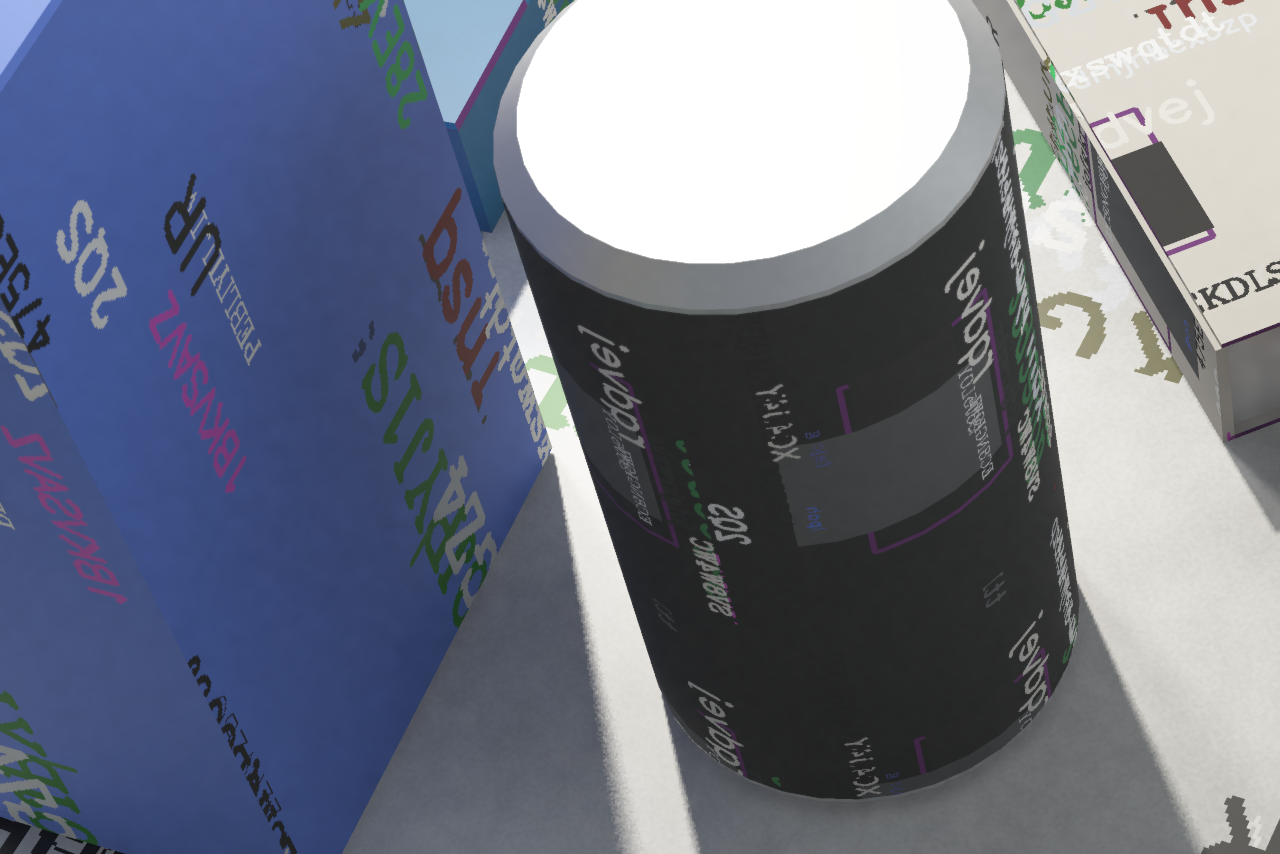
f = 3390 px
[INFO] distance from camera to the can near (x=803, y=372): 42.2 centimetres.
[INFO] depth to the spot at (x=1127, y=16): 56.0 centimetres.
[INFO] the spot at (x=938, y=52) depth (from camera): 42.6 centimetres.
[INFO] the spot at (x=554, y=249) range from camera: 42.2 centimetres.
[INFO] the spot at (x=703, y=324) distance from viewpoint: 41.5 centimetres.
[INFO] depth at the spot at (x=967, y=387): 43.9 centimetres.
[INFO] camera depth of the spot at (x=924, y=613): 46.6 centimetres.
